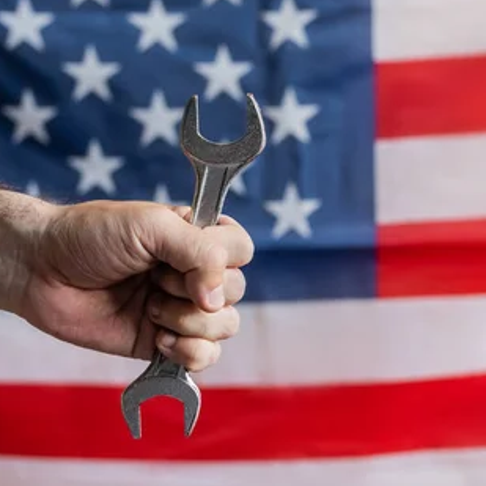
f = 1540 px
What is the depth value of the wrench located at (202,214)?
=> 79.6 centimetres
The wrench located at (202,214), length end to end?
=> 18.5 centimetres
